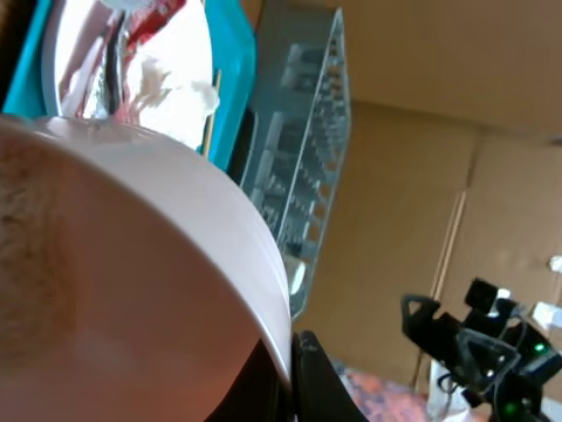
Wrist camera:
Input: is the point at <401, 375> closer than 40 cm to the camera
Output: nope
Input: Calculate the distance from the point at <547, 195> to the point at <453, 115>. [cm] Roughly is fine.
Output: 33 cm
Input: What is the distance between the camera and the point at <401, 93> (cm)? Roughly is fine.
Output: 101 cm
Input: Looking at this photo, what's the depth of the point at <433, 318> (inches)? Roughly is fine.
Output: 21 in
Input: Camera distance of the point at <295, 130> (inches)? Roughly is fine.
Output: 20 in
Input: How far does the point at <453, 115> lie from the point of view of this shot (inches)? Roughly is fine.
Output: 41 in
